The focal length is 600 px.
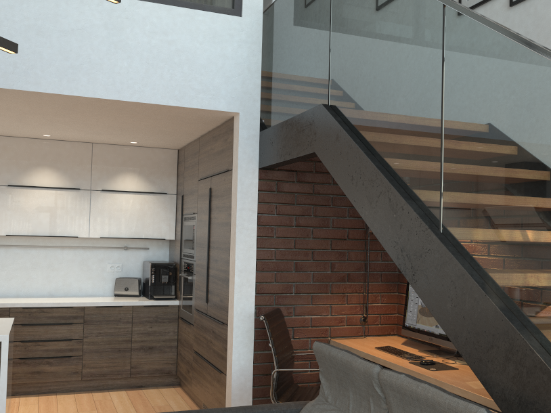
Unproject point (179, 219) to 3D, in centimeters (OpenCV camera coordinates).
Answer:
(-97, 13, 609)

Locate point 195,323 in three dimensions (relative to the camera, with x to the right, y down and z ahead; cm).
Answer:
(-71, 104, 531)

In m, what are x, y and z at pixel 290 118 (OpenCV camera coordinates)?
(0.09, -0.56, 3.86)

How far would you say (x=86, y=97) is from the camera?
3975mm

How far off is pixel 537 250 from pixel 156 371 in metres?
4.63

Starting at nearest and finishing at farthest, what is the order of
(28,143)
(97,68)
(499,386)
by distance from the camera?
(499,386)
(97,68)
(28,143)

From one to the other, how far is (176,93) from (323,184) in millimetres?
1291

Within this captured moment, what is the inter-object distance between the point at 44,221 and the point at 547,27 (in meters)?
4.59

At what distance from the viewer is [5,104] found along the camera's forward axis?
4273mm

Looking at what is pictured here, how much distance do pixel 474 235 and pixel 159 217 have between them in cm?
440

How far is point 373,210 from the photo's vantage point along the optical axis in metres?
2.84

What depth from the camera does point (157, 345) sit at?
19.2 feet

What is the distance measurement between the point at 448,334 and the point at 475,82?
3.14 feet

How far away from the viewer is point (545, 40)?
348cm

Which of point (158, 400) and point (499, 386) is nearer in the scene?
point (499, 386)

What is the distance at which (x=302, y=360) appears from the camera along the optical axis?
14.6 ft

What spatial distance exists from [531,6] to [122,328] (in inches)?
172

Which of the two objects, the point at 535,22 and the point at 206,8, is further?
the point at 206,8

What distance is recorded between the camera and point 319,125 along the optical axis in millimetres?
3446

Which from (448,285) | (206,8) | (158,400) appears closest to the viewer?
(448,285)

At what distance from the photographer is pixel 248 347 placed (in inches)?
170

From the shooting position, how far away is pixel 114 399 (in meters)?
5.41

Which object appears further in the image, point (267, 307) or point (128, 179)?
point (128, 179)
